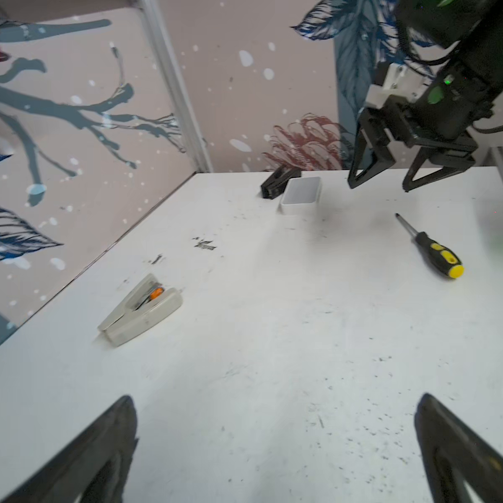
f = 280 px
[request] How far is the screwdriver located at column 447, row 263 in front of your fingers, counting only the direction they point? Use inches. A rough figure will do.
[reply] ~9 inches
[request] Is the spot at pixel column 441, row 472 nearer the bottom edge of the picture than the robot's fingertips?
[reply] yes
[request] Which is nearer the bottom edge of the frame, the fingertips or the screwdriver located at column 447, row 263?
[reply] the fingertips
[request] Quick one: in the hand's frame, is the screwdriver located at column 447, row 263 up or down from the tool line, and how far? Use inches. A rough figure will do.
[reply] 3 inches down
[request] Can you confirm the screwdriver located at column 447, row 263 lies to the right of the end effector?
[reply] yes
